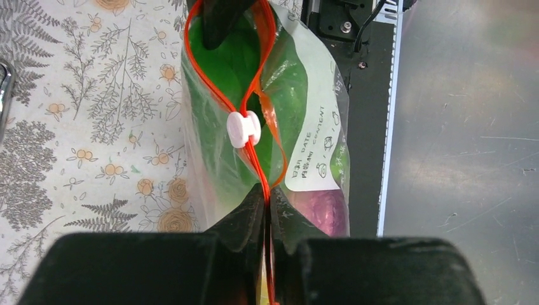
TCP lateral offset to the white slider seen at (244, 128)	1.0 centimeters left
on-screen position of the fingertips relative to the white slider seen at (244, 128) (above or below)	below
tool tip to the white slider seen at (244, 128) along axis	0.9 centimeters
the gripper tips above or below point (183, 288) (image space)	above
